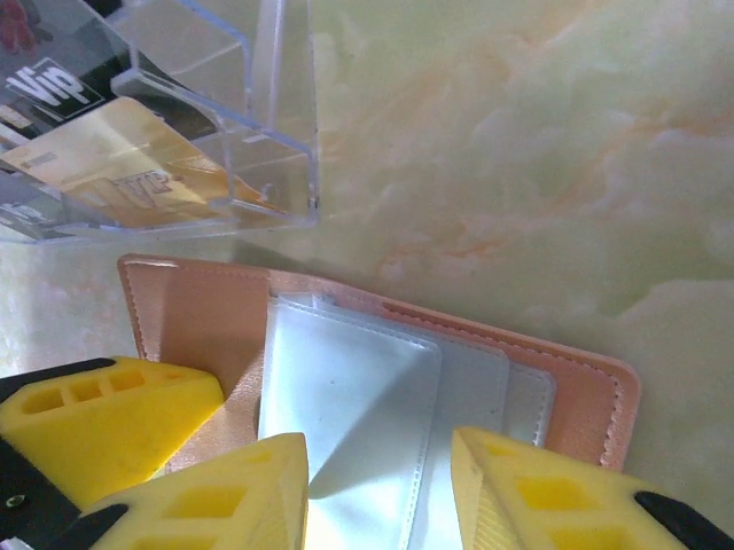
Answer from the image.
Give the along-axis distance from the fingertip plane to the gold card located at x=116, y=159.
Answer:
0.060 meters in the pointing direction.
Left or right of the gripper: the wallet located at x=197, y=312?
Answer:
My answer: left.
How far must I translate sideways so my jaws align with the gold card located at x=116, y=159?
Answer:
It comes to 0.074 meters to the left.
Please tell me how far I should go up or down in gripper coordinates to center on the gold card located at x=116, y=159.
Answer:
It's 0.049 meters up.
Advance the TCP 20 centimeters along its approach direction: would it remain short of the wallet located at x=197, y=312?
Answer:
No
